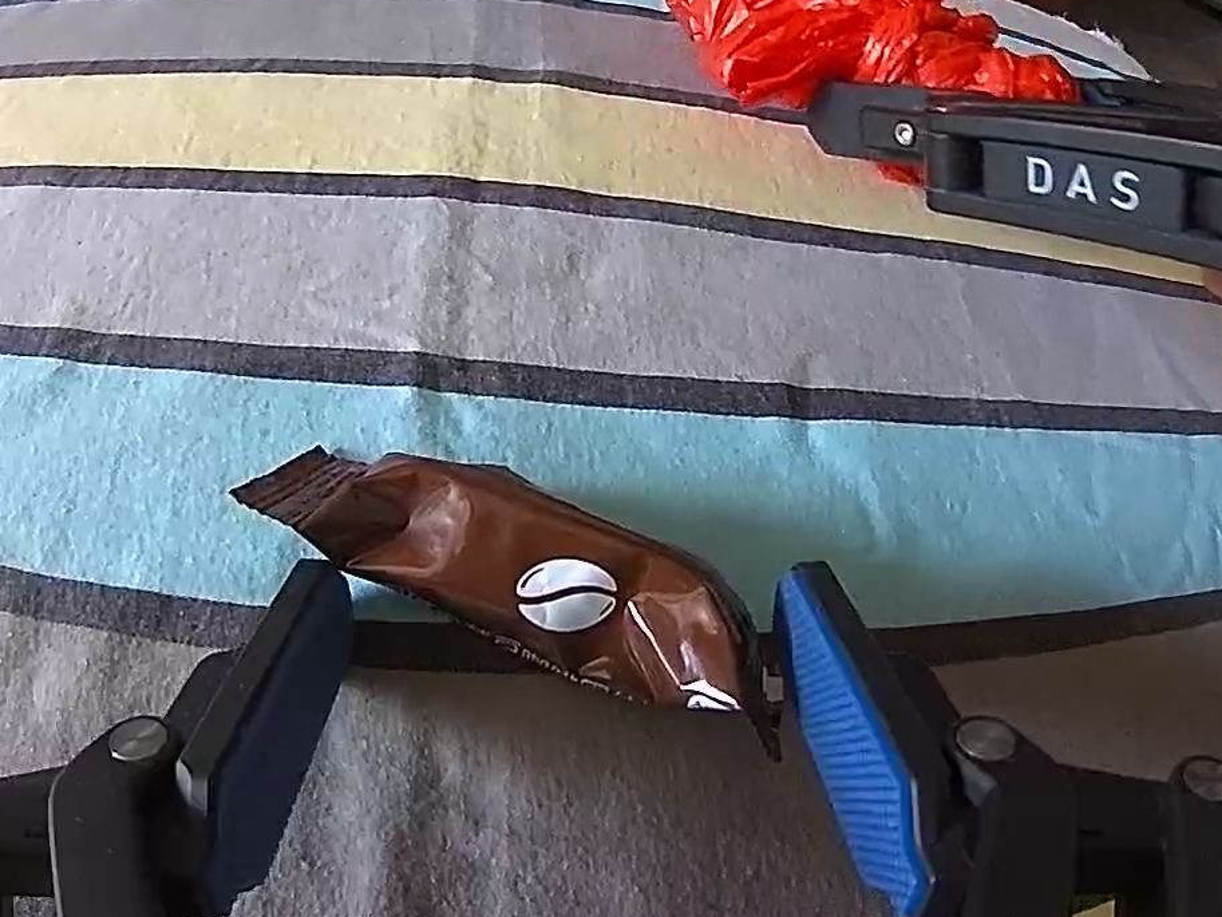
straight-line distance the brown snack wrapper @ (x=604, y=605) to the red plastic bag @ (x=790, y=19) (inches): 5.9
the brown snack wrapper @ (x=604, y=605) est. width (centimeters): 2.2
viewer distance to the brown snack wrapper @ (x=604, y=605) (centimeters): 10.9
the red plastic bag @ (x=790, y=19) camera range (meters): 0.187
